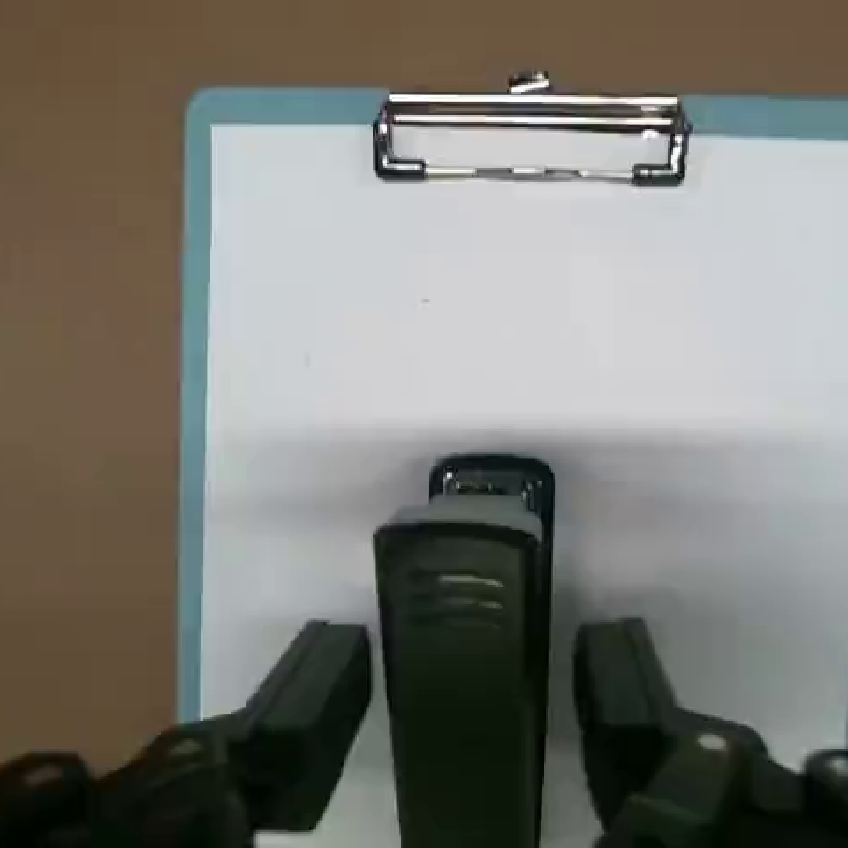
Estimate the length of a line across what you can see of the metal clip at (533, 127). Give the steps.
Actual span: about 9.5 cm
Opposite edges: (373, 123), (689, 131)
Span in pixels = sqrt((689 - 373)^2 + (131 - 123)^2) = 316 px
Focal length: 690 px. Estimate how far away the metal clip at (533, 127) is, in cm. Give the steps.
Depth = focal length * actual span / span in pixels = 690 * 9.5 / 316 = 20.7 cm
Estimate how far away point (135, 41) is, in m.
0.216
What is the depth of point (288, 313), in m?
0.216
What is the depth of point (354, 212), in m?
0.214
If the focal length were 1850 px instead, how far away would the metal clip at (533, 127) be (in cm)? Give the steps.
Depth = focal length * actual span / span in pixels = 1850 * 9.5 / 316 = 55.6 cm
